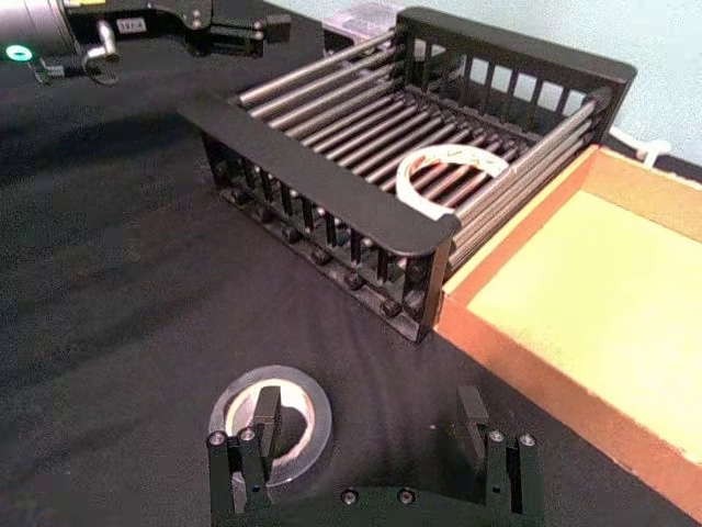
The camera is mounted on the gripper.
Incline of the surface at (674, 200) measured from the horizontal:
85°
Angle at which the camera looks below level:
47°
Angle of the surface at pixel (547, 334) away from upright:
89°
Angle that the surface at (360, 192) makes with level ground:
0°
